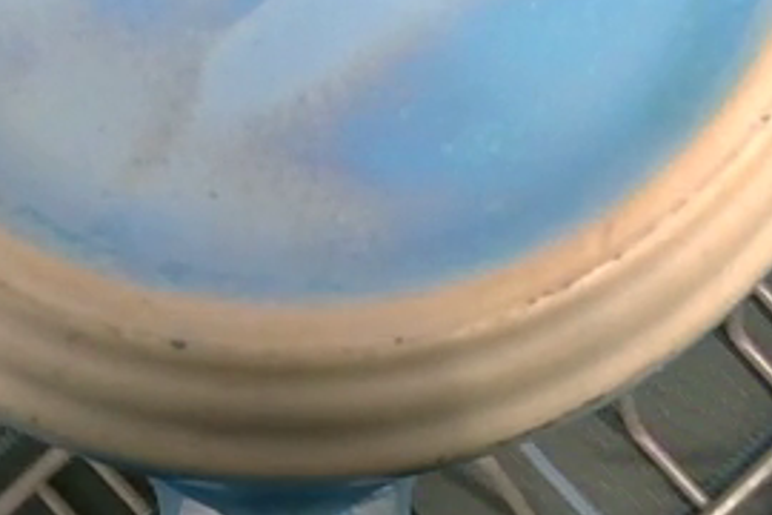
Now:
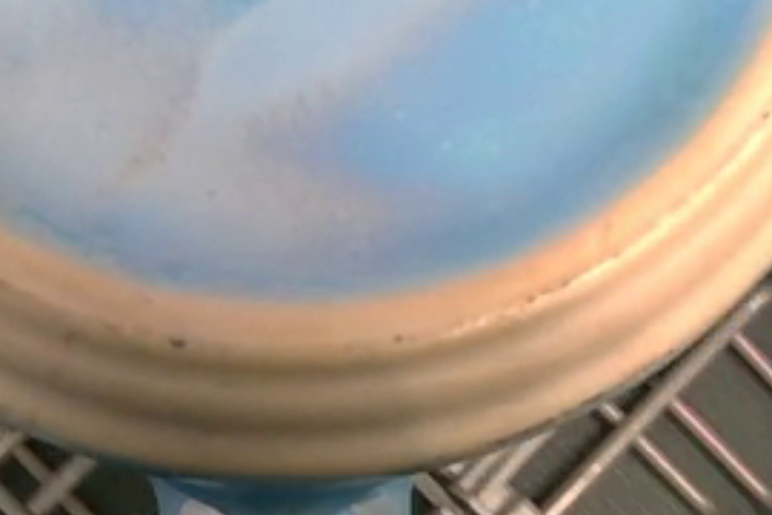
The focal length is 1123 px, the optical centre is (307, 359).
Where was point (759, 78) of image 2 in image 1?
moved
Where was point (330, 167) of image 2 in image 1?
moved
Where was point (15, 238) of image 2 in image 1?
moved
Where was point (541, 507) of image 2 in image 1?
hidden
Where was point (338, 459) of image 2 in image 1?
moved
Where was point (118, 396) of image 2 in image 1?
moved
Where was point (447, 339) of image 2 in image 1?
moved
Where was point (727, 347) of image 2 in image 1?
out of view
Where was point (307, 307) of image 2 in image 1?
moved
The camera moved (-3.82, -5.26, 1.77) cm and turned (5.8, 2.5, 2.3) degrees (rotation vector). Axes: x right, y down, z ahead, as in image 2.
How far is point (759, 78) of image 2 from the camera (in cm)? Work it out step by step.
In image 1: it moved, so can't triangulate
Depth by eye ≈ 6.9 cm
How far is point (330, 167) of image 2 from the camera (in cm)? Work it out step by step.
In image 1: it moved, so can't triangulate
Depth by eye ≈ 6.7 cm
